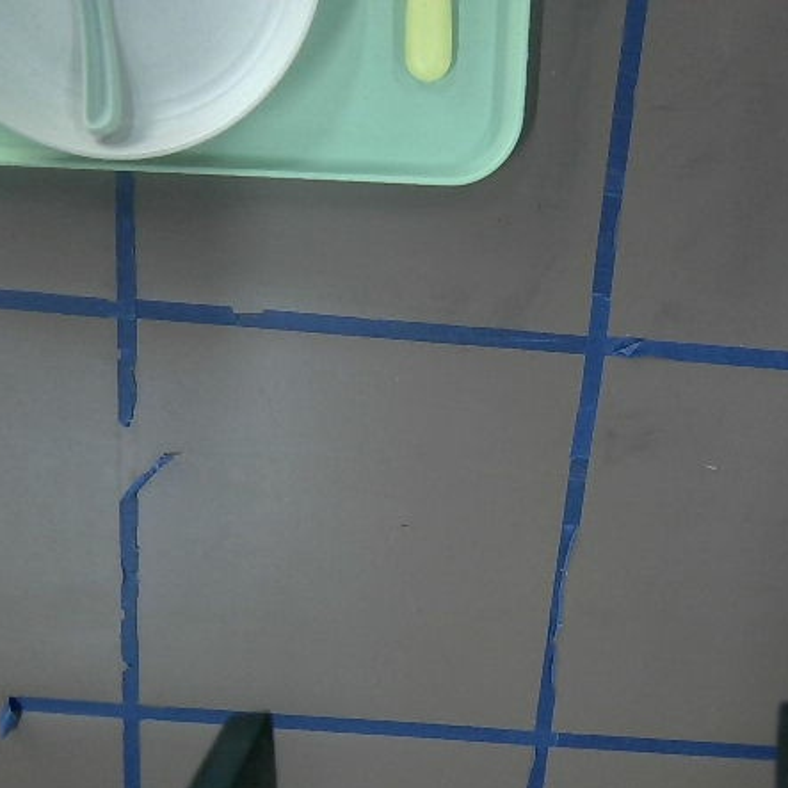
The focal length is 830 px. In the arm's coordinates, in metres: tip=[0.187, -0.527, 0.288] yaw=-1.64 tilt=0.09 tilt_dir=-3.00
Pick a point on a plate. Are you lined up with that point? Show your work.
Plate: pixel (200, 61)
Spot straight below the gripper: (474, 432)
Offset right in the image ≈ -0.129 m
Offset up in the image ≈ 0.188 m
Image right, in the arm's axes = (cos(yaw), sin(yaw)) = (cos(-1.64), sin(-1.64)) = (-0.069, -0.998)
Image up, in the arm's axes = (-sin(yaw), cos(yaw)) = (0.998, -0.069)
Move = offset right × image right + offset up × image up = -0.129 × (-0.069, -0.998) + 0.188 × (0.998, -0.069) = (0.197, 0.116) m
Target = tip + move = (0.187, -0.527) + (0.197, 0.116) = (0.384, -0.411) m
Distance to move = √(0.197² + 0.116²) = 0.229 m
Lined up (within 0.02 m)? 0.229 ≥ 0.02, so no
